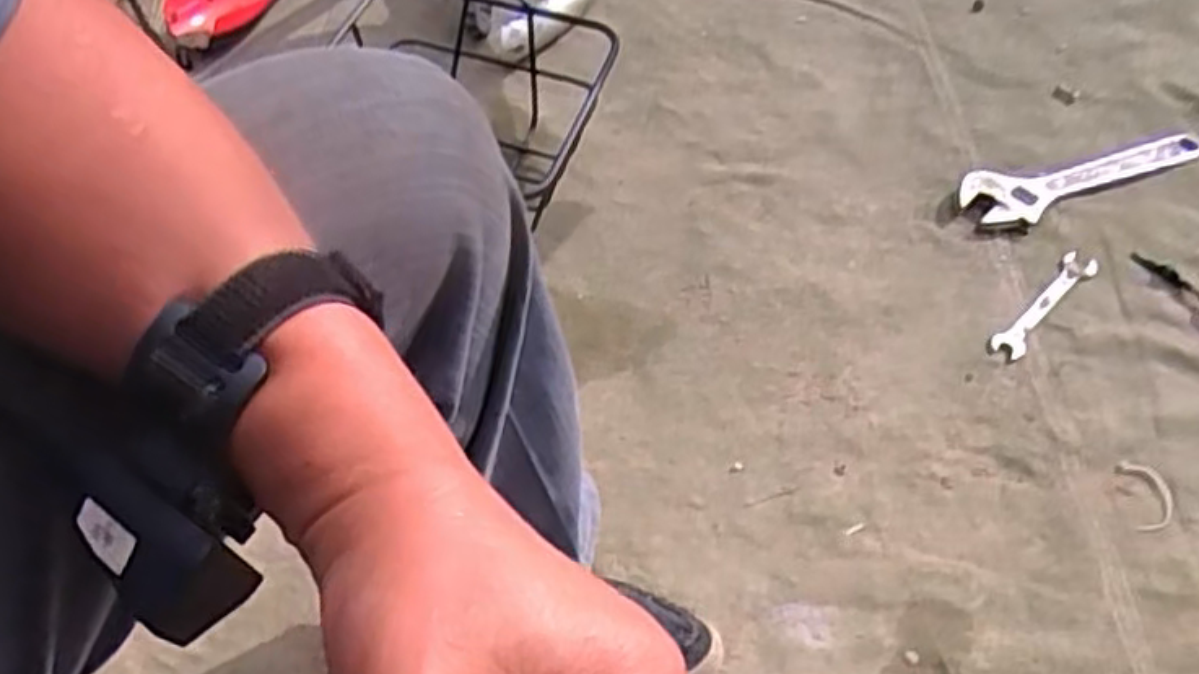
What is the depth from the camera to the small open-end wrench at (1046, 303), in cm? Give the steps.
Edge pixels: (1093, 258), (1003, 358)
Physical size parallel to the image plane ≈ 12.1 cm
Apparent size = √((1093 - 1003)² + (358 - 258)²) = 135 px
Focal length ≈ 1010 px
Distance = focal length · physical size / apparent size = 1010 · 12.1 / 135 = 90.5 cm
